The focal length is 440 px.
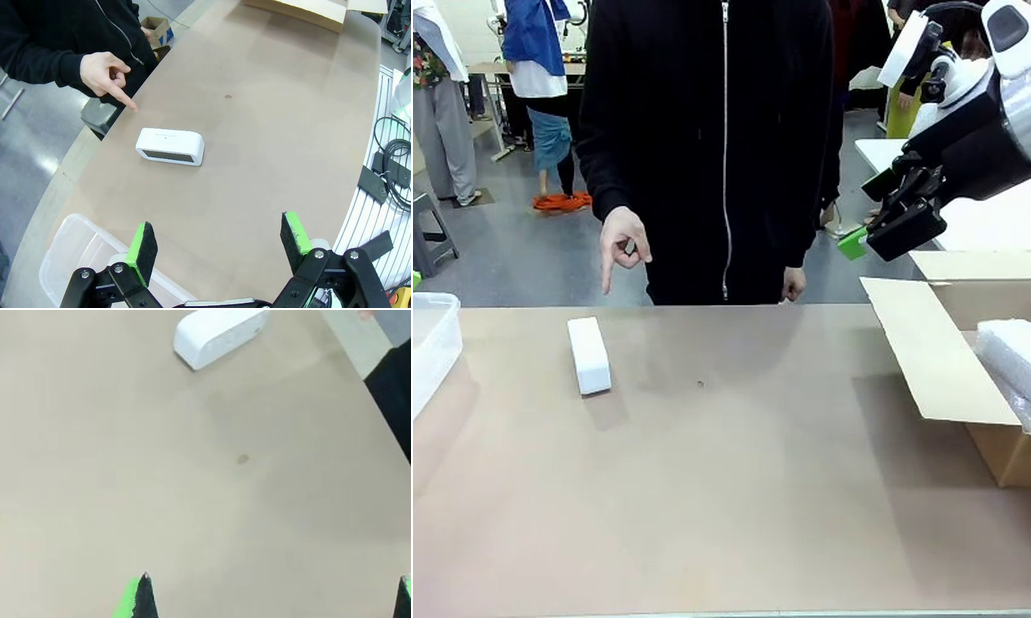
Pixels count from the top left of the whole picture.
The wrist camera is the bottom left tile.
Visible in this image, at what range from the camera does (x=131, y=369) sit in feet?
1.924

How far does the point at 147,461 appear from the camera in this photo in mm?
535

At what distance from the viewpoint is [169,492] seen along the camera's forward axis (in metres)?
0.524

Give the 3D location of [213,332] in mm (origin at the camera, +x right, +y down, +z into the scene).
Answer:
(9, -168, 546)

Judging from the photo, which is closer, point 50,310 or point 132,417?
point 132,417

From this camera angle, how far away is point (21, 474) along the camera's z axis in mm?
503

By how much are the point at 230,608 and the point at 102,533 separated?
16.9 cm

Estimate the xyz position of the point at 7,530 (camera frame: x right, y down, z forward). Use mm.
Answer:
(-231, 76, 474)

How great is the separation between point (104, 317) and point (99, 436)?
0.197 metres

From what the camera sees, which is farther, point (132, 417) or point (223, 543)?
point (132, 417)

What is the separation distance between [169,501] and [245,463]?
111 mm

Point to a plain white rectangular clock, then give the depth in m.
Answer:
[221, 327], 0.551 m

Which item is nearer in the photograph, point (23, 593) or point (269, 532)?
point (23, 593)

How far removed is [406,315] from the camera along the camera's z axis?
2.042m

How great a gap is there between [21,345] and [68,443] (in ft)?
0.580

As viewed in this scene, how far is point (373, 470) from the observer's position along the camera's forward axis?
582 mm

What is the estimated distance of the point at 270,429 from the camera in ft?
1.909

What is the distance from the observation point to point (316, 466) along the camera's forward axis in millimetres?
569
